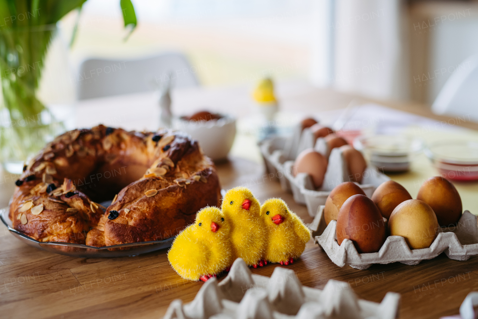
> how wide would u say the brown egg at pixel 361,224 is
52 mm.
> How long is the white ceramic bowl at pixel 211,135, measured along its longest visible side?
95 mm.
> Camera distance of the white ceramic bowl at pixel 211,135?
1009 mm.
